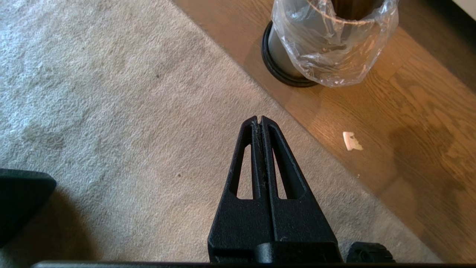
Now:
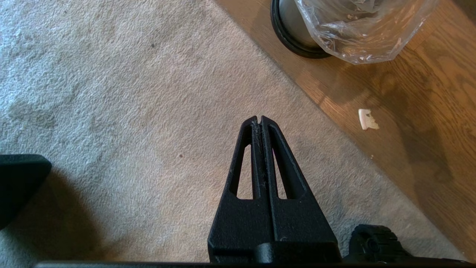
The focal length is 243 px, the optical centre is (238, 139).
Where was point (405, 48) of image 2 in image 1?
[379, 78]
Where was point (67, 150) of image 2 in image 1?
[72, 169]
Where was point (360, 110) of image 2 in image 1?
[344, 132]
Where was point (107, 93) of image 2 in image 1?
[114, 117]
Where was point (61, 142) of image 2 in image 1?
[68, 162]
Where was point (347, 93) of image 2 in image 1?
[331, 118]
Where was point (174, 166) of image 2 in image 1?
[172, 185]
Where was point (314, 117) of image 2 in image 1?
[302, 139]
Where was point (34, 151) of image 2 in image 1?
[41, 170]
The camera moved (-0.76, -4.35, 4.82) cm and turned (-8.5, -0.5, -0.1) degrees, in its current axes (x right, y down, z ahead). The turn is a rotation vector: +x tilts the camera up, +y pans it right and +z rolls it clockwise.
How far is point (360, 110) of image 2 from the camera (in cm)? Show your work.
Match in image 1: (344, 132)
Lens distortion: small
Corrected for the turn = (344, 132) rotated by (8.5, 0.5, 0.1) degrees = (348, 96)
Shift in y = 96 - 110 = -14 px
Pixels from centre = 96 - 139 = -43 px
Depth = (focal length × move down - pixels from centre × move ahead) / shift = (243 × (-4.35) - (-43) × 4.82) / (-14) = (-1057.05 - (-207.26)) / (-14) = -849.79 / (-14) = 60.7 cm
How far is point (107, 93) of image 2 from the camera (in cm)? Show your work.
Match in image 1: (114, 117)
Lens distortion: small
Corrected for the turn = (114, 117) rotated by (8.5, 0.5, 0.1) degrees = (114, 80)
Shift in y = 80 - 93 = -13 px
Pixels from centre = 80 - 139 = -59 px
Depth = (focal length × move down - pixels from centre × move ahead) / shift = (243 × (-4.35) - (-59) × 4.82) / (-13) = (-1057.05 - (-284.38)) / (-13) = -772.67 / (-13) = 59.4 cm
